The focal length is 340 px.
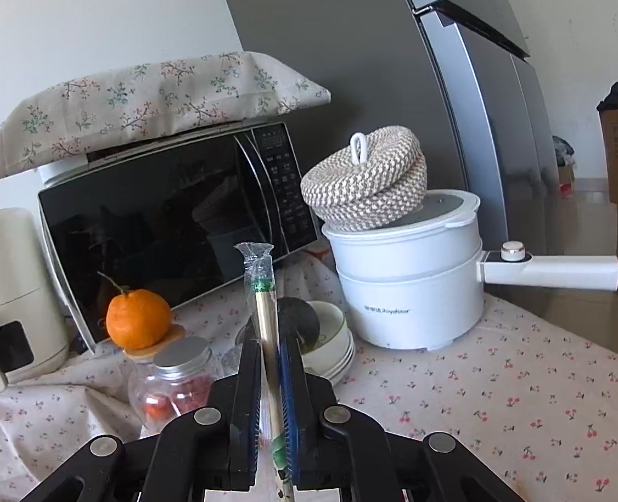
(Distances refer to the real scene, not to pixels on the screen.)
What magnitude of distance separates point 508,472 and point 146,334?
402 millimetres

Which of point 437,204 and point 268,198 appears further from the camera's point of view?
point 268,198

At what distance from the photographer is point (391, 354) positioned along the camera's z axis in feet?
1.47

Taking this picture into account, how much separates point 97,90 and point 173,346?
0.38m

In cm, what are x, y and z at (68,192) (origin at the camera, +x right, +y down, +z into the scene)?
(-32.5, -8.5, 37.4)

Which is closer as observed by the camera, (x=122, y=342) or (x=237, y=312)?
(x=122, y=342)

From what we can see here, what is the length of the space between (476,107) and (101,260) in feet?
2.09

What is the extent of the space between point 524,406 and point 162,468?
366 mm

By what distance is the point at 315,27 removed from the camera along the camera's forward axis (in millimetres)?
648

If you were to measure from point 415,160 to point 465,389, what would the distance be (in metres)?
0.28

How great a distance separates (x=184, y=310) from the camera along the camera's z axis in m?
0.53

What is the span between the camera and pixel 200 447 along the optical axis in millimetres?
65

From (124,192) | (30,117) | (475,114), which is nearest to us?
(30,117)

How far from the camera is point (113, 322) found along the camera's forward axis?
337mm

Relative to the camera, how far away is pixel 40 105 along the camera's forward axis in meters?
0.32

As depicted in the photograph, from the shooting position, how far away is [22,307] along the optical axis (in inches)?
14.97

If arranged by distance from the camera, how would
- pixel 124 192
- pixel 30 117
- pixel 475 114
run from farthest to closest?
1. pixel 475 114
2. pixel 124 192
3. pixel 30 117

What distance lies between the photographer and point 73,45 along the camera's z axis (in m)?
0.59

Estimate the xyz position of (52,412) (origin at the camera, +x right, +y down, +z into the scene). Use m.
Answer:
(-0.373, 0.239, 0.350)

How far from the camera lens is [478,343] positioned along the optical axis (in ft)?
1.35

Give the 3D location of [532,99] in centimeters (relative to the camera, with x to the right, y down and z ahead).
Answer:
(69.4, -46.3, 79.3)

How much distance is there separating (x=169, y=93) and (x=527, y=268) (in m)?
0.56

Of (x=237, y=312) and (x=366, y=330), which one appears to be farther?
(x=237, y=312)
